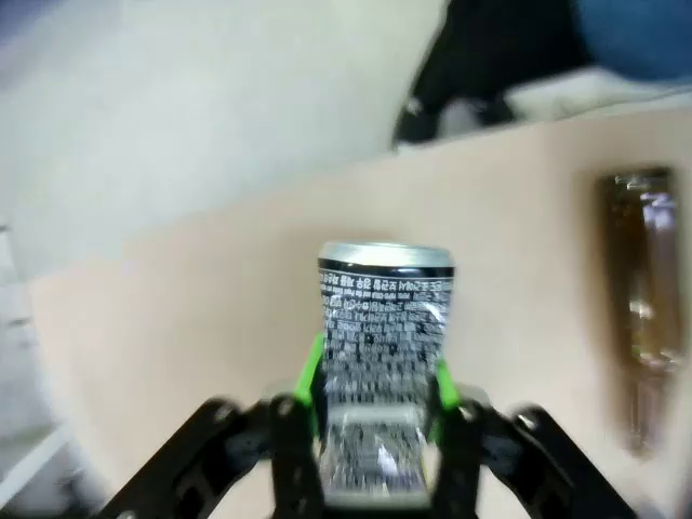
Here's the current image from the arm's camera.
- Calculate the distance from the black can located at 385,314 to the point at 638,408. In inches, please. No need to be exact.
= 7
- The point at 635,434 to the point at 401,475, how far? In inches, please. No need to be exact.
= 7
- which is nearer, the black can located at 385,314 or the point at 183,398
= black can located at 385,314
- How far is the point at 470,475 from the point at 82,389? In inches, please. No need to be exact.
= 7
